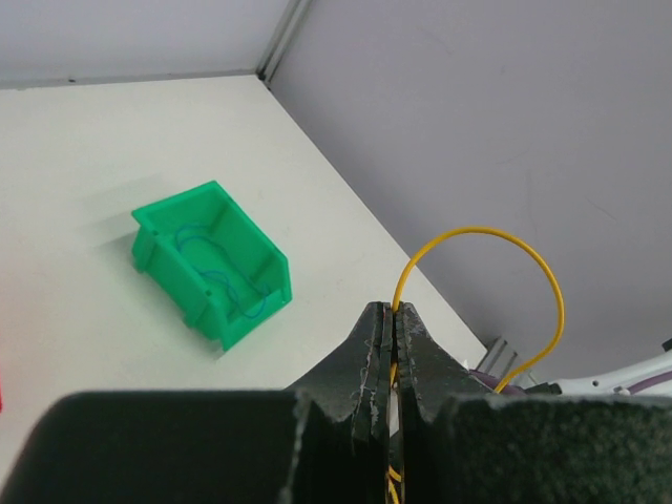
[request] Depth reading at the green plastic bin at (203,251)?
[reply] 60.5 centimetres
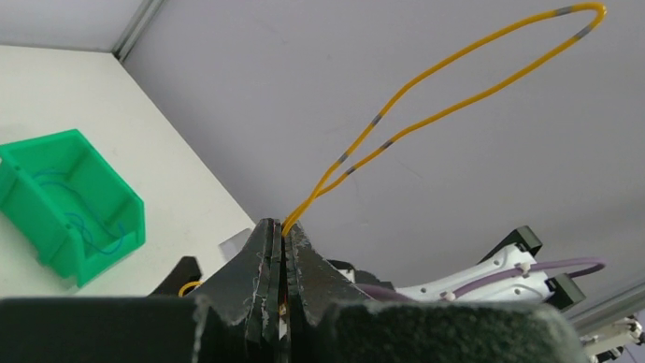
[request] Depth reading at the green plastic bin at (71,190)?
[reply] 57.8 centimetres
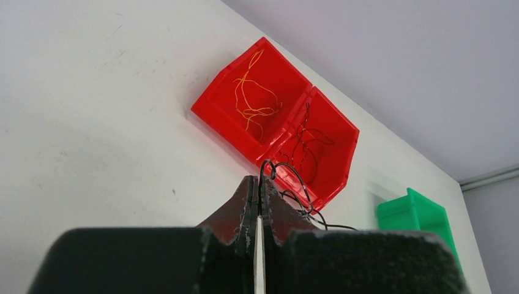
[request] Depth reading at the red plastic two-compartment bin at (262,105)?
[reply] 47.9 centimetres
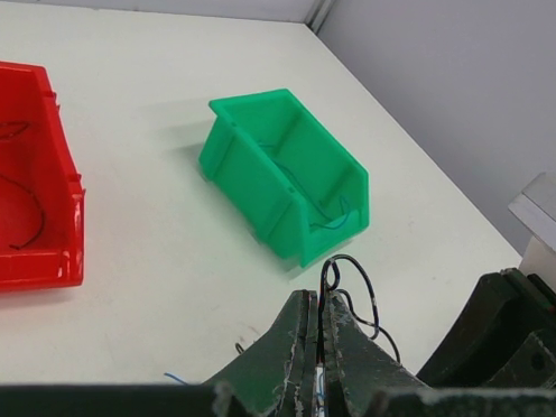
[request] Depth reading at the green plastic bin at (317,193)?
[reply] 57.2 centimetres
